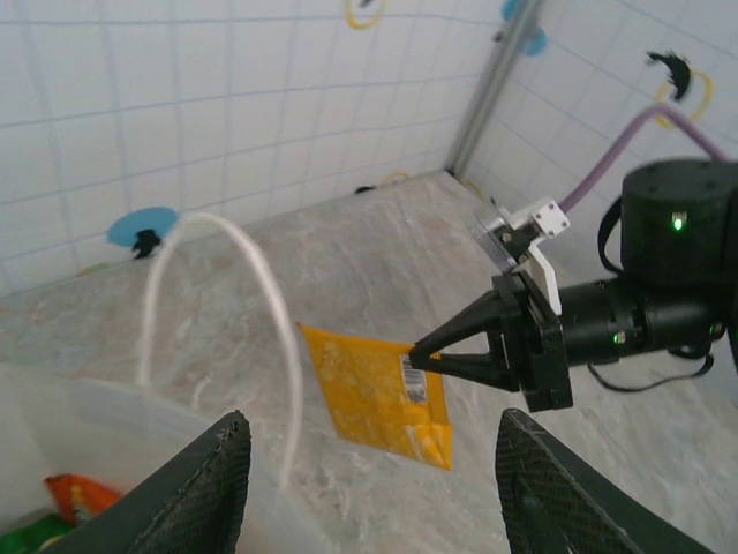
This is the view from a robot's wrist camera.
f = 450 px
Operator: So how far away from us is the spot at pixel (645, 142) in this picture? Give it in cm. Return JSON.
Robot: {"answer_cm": 70.2}
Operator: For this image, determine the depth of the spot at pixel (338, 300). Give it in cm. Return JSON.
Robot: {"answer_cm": 61.5}
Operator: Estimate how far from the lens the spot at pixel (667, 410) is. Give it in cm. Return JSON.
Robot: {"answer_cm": 62.6}
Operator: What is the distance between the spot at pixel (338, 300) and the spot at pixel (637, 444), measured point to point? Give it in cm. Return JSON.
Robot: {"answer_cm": 42.7}
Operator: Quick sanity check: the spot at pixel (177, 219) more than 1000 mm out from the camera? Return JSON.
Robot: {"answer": false}
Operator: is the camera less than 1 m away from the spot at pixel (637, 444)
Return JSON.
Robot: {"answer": true}
